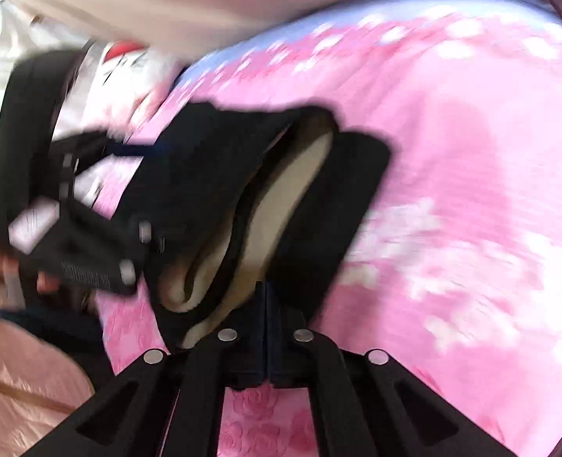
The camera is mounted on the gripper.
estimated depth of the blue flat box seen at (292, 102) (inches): Not in the image.
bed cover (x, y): (464, 167)
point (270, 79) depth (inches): 12.2
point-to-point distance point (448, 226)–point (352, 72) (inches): 7.8
